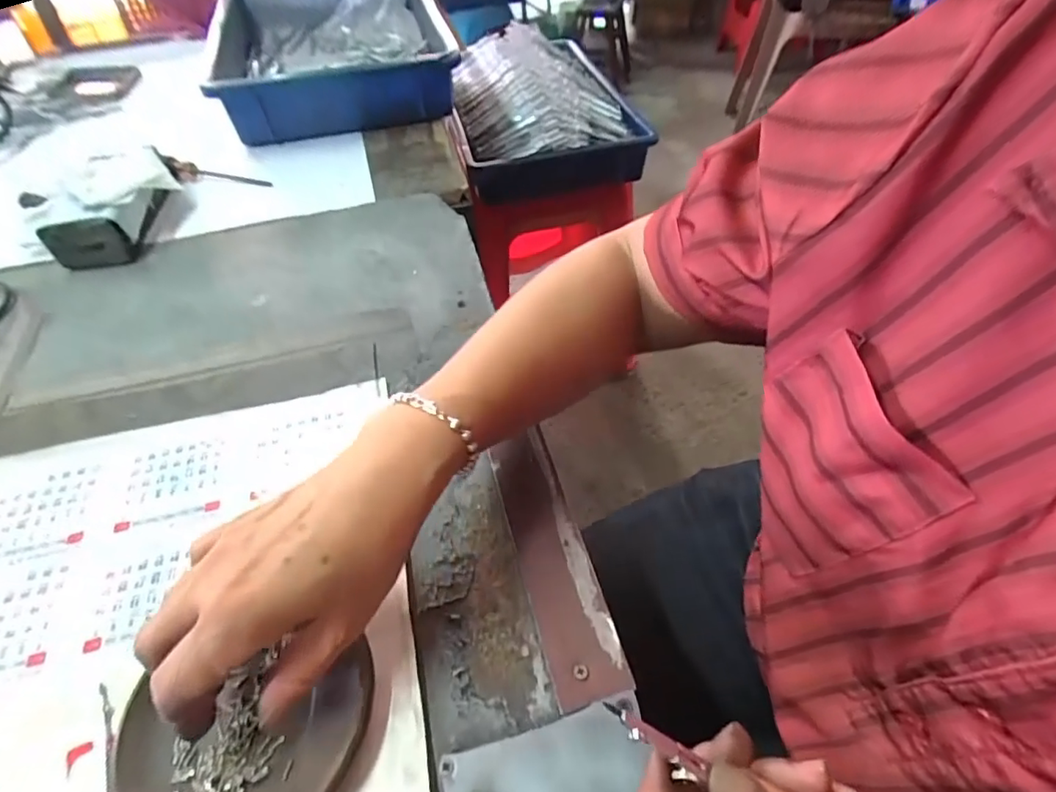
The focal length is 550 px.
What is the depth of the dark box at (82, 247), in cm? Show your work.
Endpoints: (36, 233), (140, 249)
Real size ≈ 9.5 cm
Apparent size = √((140 - 36)² + (249 - 233)²) = 105 px
Distance from the camera = focal length × real size / apparent size = 550 × 9.5 / 105 = 49.8 cm
